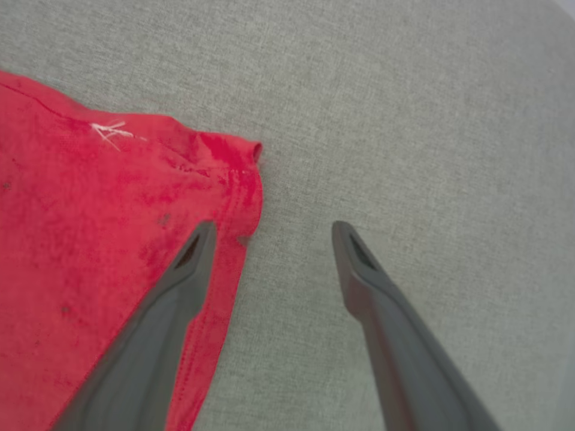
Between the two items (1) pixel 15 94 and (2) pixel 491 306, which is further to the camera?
(2) pixel 491 306

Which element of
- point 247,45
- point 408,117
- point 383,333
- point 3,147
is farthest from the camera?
point 408,117

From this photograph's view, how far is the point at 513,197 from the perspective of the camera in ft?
0.677

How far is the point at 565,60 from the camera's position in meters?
0.240

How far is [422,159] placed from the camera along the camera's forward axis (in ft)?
0.608

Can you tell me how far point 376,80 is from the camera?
7.10 inches

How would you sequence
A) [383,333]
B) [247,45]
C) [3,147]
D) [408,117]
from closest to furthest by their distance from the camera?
1. [383,333]
2. [3,147]
3. [247,45]
4. [408,117]

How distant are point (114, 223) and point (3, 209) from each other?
0.048 m

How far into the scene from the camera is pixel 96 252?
13.1 cm

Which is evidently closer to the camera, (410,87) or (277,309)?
(277,309)

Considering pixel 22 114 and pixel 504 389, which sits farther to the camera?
pixel 504 389

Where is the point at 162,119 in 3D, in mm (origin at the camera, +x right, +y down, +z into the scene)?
(-61, -47, 137)

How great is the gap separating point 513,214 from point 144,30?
0.256 meters

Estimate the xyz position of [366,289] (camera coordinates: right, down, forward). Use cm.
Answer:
(2.1, 2.0, 8.0)

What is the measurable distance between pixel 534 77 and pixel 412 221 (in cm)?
16.1

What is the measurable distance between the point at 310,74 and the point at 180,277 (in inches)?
5.49

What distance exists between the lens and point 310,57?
16.9cm

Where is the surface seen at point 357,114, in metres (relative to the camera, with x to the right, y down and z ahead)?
(0.041, -0.060, 0.175)

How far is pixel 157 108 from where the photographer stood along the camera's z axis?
5.67 inches

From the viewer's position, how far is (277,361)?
0.157m

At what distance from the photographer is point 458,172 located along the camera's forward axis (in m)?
0.193

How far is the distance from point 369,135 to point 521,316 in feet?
0.548

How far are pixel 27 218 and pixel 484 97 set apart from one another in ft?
0.916
